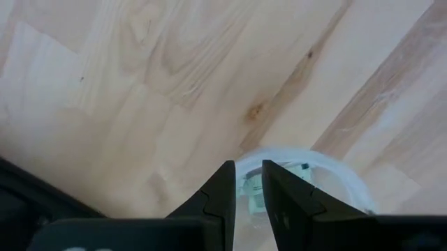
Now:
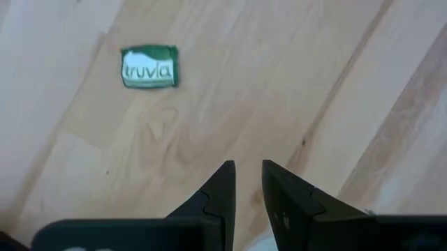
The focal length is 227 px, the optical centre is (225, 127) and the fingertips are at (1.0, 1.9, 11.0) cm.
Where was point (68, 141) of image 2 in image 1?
[32, 34]
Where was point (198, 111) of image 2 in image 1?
[189, 9]
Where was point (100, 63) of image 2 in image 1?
out of view
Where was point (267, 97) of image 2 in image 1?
out of view
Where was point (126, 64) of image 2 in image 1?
out of view
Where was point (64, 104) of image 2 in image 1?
out of view
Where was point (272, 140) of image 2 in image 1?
[274, 51]
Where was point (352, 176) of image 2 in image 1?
[356, 98]
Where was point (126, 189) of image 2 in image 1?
[104, 99]
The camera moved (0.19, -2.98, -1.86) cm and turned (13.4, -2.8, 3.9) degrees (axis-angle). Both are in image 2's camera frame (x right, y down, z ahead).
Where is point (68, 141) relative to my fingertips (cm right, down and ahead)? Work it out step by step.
Match in image 1: (32, 34)
Lens distortion: small
Corrected for the turn = (32, 34) rotated by (-13.4, 2.8, -3.9) degrees = (57, 105)
Disparity in y = 105 − 141 = -36 px
Pixels from centre = 105 − 127 = -22 px
Depth = (focal length × move down − pixels from centre × move ahead) / disparity = (227 × (-2.98) − (-22) × (-1.86)) / (-36) = (-676.46 − 40.92) / (-36) = -717.38 / (-36) = 19.9 cm
Right of the camera = (x − centre x) × depth / focal length = (68 − 225) × 19.9 / 227 = -13.8 cm
Down from the camera = (y − centre y) × depth / focal length = (141 − 127) × 19.9 / 227 = 1.2 cm
Offset = (right, down, depth) − fingertips = (-13.8, 1.2, 19.9) − (1.0, 1.9, 11.0) = (-14.8, -0.7, 8.9) cm
If I closed now, would that point be between the fingertips? no
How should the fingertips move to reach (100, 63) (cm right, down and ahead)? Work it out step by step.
Match in image 1: out of view, so can't triangulate
Estimated depth ≈ 19.8 cm
Right of the camera ≈ -11.0 cm
Down from the camera ≈ -5.7 cm
Offset = (right, down, depth) − fingertips = (-11.0, -5.7, 19.8) − (1.0, 1.9, 11.0) = (-12.0, -7.6, 8.8) cm
If I closed now, would that point be between the fingertips? no
